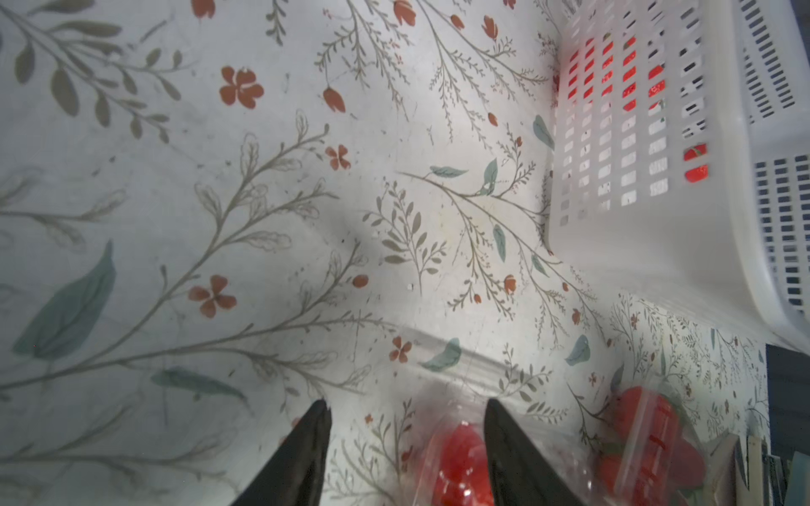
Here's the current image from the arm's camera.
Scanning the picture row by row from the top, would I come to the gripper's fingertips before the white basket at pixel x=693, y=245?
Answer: no
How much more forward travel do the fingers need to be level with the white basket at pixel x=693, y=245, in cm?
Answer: 4.2 cm
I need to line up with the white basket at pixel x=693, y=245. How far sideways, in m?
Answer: 0.118 m to the right
